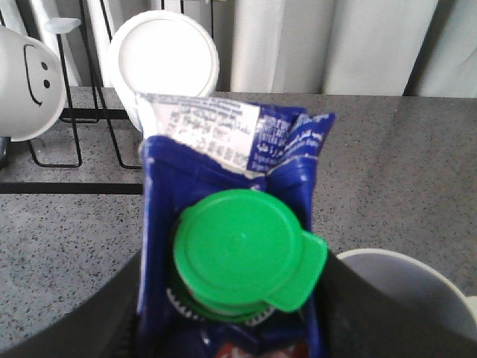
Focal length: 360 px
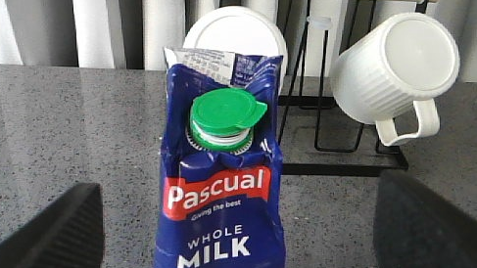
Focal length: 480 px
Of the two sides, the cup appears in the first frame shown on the left.
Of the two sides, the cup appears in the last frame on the right.
